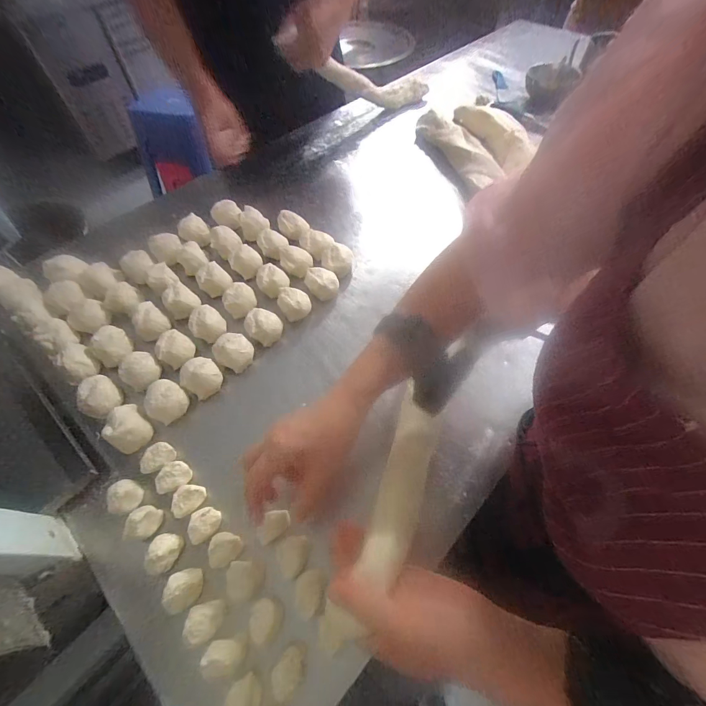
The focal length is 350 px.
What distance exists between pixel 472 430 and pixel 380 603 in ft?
0.77

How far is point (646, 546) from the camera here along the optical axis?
165mm

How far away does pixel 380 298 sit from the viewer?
56.0cm

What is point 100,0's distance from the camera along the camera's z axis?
1.39 metres

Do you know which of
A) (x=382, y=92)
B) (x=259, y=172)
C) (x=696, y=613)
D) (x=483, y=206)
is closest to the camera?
(x=696, y=613)

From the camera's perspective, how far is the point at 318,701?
12.00 inches

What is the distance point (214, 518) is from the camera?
1.244ft

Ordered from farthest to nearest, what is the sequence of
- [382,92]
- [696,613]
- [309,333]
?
[382,92]
[309,333]
[696,613]

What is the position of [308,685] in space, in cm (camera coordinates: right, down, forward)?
(-3.9, 29.1, 30.7)

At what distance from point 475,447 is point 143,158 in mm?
2000

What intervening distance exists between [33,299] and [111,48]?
165.8cm

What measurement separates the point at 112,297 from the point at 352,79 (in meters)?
0.69

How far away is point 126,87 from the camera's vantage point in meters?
1.64

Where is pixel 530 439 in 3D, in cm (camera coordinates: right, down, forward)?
(19.5, 9.5, 38.5)

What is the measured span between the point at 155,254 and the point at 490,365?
55.6 cm

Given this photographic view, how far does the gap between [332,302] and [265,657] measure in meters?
0.43

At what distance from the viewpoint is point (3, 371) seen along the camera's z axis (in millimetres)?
524

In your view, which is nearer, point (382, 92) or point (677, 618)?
point (677, 618)

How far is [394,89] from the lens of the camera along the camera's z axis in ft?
2.90

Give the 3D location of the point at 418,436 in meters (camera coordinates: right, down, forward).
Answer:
(0.073, 0.093, 0.391)

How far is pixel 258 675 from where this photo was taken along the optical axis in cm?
32.0

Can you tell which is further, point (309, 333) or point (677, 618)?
point (309, 333)

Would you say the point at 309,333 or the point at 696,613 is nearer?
the point at 696,613
